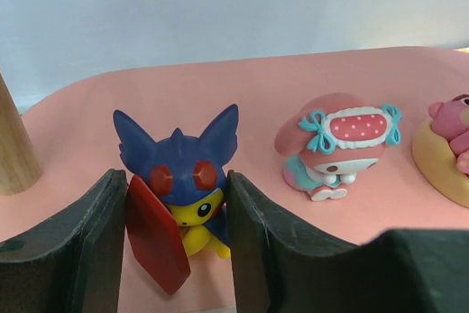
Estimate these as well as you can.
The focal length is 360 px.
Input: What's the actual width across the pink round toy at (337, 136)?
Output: About 4.0 cm.
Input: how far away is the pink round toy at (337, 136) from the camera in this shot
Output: About 15.1 cm.
